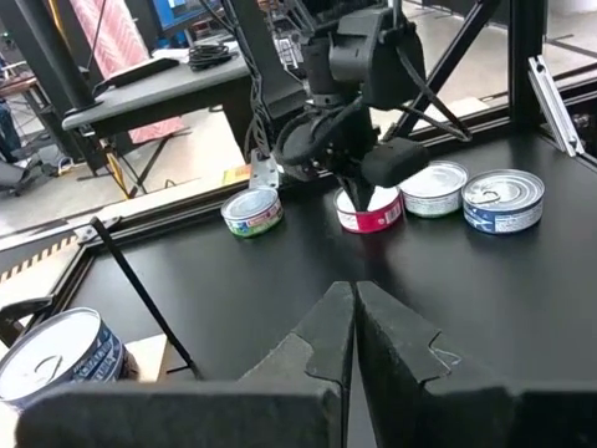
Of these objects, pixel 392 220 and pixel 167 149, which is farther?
pixel 167 149

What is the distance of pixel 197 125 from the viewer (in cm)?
396.7

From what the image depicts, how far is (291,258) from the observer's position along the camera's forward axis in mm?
504

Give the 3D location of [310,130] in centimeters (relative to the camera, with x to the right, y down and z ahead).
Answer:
(1.2, -9.5, 41.0)

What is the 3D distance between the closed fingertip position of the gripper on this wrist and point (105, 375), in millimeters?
280

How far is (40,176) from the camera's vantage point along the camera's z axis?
4.030m

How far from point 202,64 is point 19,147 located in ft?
12.970

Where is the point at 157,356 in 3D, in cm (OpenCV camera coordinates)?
(-12.8, 12.0, 37.0)

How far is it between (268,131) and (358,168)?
0.186m

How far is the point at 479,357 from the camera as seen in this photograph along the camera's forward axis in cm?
32.2

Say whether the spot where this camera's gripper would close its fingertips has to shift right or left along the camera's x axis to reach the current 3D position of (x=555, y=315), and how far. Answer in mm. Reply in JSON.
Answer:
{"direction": "right", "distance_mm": 204}

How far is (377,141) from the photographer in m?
0.429

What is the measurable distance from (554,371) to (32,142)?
16.046ft

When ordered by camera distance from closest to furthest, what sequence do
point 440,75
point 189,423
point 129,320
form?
point 189,423
point 129,320
point 440,75

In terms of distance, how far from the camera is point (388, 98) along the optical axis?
326 millimetres

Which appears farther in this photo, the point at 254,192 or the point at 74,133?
the point at 74,133

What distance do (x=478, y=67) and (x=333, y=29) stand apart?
3189mm

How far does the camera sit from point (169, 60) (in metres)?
1.066

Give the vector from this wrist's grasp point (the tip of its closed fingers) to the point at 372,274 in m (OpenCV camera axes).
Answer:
(0.066, 0.035, 0.330)

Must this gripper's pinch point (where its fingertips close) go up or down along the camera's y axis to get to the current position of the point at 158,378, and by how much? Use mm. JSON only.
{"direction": "down", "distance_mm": 114}

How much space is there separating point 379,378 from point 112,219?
2.353ft

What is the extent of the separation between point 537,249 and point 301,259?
261 mm

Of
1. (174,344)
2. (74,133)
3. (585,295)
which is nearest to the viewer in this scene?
(585,295)

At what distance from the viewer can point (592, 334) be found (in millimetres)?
309

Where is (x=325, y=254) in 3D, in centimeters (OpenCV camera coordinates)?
(3.3, 3.7, 49.2)

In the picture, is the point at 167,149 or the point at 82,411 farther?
the point at 167,149

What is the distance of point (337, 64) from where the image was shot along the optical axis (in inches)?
13.60
